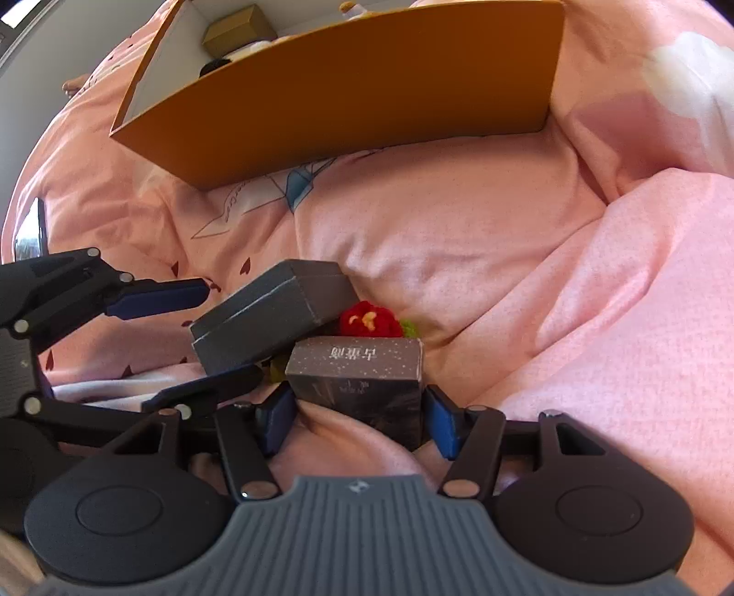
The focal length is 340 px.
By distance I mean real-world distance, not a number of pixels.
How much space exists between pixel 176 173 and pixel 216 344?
169 millimetres

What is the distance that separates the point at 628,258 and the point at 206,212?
0.973ft

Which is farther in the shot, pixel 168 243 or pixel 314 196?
pixel 168 243

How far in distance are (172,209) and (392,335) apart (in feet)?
0.757

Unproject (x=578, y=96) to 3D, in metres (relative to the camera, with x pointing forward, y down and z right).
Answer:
(0.151, -0.131, 0.134)

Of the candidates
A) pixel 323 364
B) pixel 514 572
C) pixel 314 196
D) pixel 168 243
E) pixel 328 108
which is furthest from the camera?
pixel 168 243

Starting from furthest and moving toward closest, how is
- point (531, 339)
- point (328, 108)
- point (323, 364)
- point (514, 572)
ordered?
1. point (328, 108)
2. point (531, 339)
3. point (323, 364)
4. point (514, 572)

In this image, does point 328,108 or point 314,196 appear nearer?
point 328,108

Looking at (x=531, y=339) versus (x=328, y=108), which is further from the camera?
(x=328, y=108)

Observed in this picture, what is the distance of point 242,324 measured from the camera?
157mm

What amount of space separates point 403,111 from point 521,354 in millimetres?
159

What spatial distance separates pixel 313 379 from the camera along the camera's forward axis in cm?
12.4

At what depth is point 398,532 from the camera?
1.78 inches

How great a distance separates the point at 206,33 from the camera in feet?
0.837

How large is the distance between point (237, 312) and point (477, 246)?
0.128m

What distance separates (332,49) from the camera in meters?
0.138

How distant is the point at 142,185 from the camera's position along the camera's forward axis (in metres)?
0.270

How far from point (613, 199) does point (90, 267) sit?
0.295 metres

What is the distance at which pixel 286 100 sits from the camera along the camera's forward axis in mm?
175

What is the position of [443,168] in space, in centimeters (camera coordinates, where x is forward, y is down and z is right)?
(20.1, -8.9, 5.2)

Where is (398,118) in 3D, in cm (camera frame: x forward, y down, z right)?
(19.6, -12.2, 2.4)

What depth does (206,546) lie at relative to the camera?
39mm

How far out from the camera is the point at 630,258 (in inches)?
4.98
